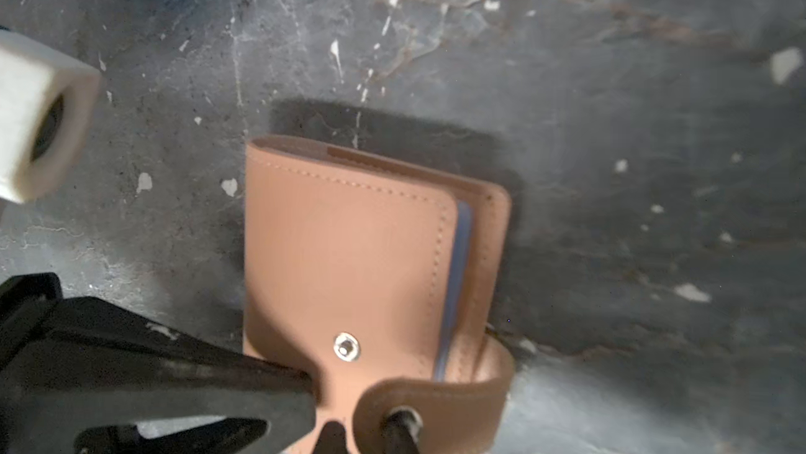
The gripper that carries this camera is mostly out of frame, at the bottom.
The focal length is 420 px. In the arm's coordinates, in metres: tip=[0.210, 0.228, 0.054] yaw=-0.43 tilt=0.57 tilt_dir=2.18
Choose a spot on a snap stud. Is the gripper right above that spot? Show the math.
Snap stud: pixel (345, 346)
Spot straight below the gripper: (362, 442)
Offset right in the picture: about -0.019 m
Offset up in the picture: about 0.006 m
Picture right, in the arm's axes = (cos(yaw), sin(yaw)) = (cos(-0.43), sin(-0.43)) = (0.909, -0.417)
Picture up, in the arm's axes = (-sin(yaw), cos(yaw)) = (0.417, 0.909)
Move = offset right * picture right + offset up * picture up = -0.019 * (0.909, -0.417) + 0.006 * (0.417, 0.909) = (-0.015, 0.013) m
Goal = tip + move = (0.210, 0.228) + (-0.015, 0.013) = (0.195, 0.241) m
Distance to move = sqrt((-0.015)^2 + 0.013^2) = 0.01985 m
Lined up (within 0.02 m)? 0.01985 < 0.02, so yes
